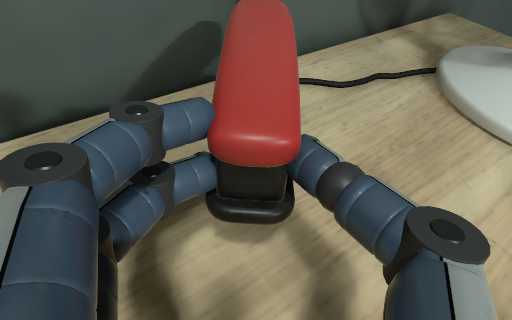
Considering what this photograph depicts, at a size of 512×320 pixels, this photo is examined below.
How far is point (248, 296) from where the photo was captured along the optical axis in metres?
0.16

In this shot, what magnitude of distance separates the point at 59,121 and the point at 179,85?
0.10m

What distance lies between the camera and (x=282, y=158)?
11.2 centimetres

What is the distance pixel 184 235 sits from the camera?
17.9cm

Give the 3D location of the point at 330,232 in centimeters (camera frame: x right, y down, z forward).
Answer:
(4.5, 4.3, 19.1)

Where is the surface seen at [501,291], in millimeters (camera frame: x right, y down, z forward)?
(135, 72, 175)

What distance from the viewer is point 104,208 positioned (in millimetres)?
93

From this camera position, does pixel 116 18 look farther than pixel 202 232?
Yes

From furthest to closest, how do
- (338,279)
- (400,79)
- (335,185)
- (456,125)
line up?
(400,79), (456,125), (338,279), (335,185)

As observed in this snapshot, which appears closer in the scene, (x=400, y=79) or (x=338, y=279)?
(x=338, y=279)

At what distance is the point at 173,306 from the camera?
0.15 meters

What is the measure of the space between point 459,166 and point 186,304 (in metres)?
0.22

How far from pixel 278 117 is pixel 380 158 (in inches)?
6.22

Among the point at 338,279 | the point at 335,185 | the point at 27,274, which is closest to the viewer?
the point at 27,274

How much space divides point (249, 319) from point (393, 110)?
227 millimetres

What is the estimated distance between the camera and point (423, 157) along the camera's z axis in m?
0.25

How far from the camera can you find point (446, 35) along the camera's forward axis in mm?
442

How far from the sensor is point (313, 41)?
35.6cm

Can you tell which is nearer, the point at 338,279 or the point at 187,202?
the point at 338,279

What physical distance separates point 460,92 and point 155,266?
0.30 m

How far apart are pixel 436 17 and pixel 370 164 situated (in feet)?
1.28

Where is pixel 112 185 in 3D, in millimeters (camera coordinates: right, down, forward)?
(-37, 7, 82)

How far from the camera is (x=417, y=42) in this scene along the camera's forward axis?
0.41 meters
